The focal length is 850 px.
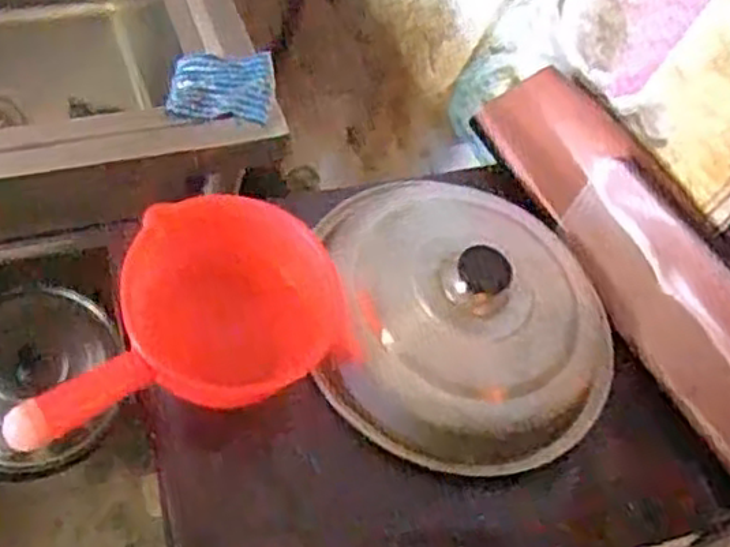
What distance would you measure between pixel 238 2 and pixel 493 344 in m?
0.993

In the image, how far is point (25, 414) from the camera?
1.946 ft

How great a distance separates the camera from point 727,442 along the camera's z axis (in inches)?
31.32

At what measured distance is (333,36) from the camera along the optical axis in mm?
1442

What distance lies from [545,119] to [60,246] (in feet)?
1.869

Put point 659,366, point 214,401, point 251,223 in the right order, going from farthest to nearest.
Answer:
point 659,366 > point 251,223 > point 214,401

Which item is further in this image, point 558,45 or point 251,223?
point 558,45

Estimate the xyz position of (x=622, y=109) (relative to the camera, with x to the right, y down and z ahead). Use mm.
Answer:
(248, -167, 905)

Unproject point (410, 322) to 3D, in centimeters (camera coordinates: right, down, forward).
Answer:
(3.4, 4.1, 78.2)

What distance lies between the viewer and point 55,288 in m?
1.396

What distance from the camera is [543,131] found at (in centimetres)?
90.9

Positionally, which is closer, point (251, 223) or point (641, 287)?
point (251, 223)

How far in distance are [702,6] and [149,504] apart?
1060 millimetres

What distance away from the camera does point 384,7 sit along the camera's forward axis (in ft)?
4.152

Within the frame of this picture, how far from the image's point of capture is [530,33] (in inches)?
39.04

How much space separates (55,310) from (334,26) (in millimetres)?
679

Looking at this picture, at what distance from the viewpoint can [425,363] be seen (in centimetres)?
77.2

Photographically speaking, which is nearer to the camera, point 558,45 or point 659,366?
point 659,366

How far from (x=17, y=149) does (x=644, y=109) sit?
608mm

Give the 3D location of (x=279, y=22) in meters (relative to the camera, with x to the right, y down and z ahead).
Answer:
(-0.163, -0.471, 1.561)

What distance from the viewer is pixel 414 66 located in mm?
1205

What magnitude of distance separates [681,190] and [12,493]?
1087mm

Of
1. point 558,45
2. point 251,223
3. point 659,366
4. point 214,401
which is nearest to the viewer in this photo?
point 214,401
